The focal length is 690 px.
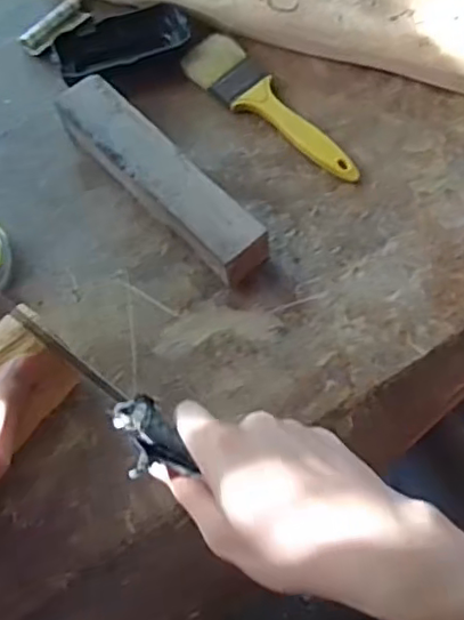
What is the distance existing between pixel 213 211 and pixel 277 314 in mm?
84

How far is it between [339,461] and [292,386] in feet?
0.394

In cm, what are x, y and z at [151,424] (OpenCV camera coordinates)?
(-4.4, 6.2, 37.5)

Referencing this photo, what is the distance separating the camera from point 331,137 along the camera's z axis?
21.43 inches

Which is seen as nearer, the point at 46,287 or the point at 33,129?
the point at 46,287

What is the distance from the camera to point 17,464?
1.422 feet

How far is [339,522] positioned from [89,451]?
19.1 centimetres

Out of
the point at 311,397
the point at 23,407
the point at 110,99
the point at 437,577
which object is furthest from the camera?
the point at 110,99

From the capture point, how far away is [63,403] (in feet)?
1.485

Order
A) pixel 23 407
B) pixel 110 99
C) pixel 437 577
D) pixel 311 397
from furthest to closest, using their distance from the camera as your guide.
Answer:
pixel 110 99 → pixel 311 397 → pixel 23 407 → pixel 437 577

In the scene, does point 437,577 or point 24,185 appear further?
point 24,185

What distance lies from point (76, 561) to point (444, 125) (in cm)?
41.8

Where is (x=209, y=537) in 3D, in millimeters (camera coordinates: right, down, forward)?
(-12, 114, 350)

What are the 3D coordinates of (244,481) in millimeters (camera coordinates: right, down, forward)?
(6, 82, 333)

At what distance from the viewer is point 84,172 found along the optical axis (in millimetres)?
530

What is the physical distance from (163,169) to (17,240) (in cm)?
12.3

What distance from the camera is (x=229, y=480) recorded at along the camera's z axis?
33.7cm

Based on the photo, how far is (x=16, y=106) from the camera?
0.558 m

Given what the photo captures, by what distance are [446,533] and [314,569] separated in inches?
2.47

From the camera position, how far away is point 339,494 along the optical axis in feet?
1.059

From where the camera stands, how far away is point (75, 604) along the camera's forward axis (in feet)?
1.373

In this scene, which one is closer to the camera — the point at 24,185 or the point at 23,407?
the point at 23,407

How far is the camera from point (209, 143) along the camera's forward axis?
0.544 m
